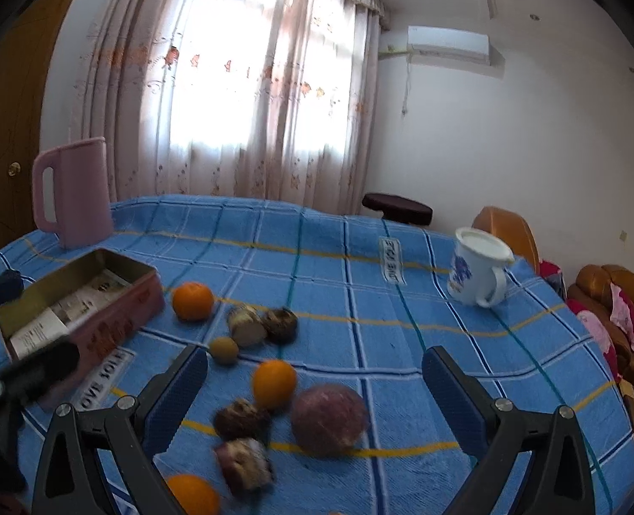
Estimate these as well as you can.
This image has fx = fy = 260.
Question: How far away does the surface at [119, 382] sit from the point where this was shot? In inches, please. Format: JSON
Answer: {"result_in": 6.1}

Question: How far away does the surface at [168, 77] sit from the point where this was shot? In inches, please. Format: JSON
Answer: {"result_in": 31.9}

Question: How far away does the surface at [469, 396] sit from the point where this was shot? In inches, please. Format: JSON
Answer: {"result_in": 2.6}

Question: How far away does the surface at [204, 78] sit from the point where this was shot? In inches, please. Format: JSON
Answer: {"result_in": 38.0}

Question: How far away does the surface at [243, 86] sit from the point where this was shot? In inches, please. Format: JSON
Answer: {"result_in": 45.8}

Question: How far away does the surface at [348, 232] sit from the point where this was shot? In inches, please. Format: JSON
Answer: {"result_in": 17.4}

